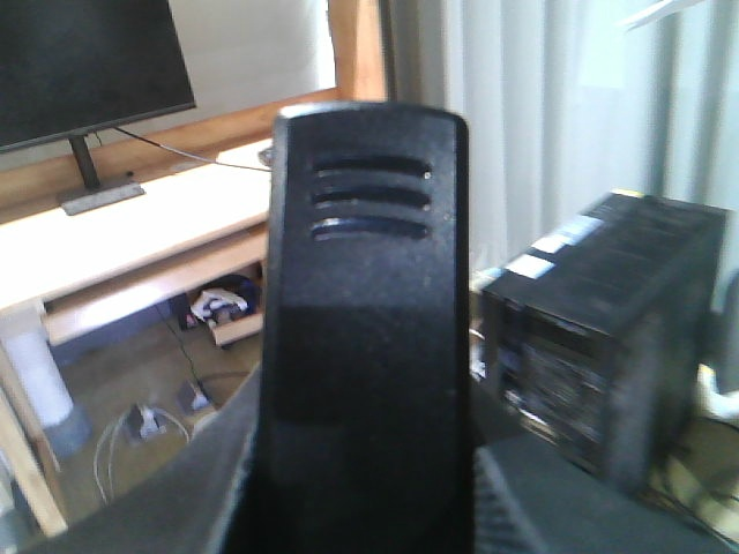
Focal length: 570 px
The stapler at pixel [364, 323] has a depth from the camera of 0.09m.
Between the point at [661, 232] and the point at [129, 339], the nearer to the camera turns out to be the point at [661, 232].
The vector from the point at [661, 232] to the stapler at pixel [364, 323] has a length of 1.21m.
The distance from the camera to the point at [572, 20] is 1.44m.
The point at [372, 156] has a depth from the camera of 0.10m.
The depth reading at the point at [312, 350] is 0.09m.
